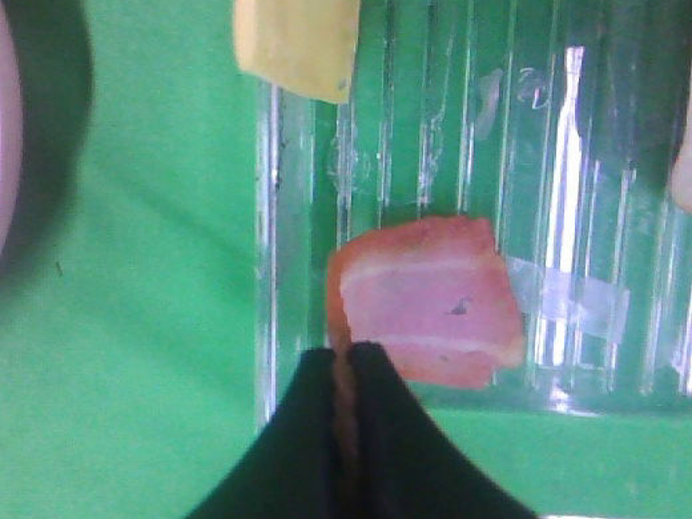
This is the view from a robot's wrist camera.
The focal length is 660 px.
Input: I need the depth offset of the surface at 4,44 relative to the surface at 379,445, please.
Output: Approximately 7.2 cm
Input: depth of the surface at 539,258
Output: Approximately 19.0 cm
Input: closest to cam between the surface at 434,52 and the surface at 638,475?
Output: The surface at 434,52
Input: Pick the farther one: the surface at 490,32 or the surface at 156,418.
Output: The surface at 156,418
Input: Between the surface at 156,418 and the surface at 638,475, how far is it?
Output: Approximately 14.7 cm
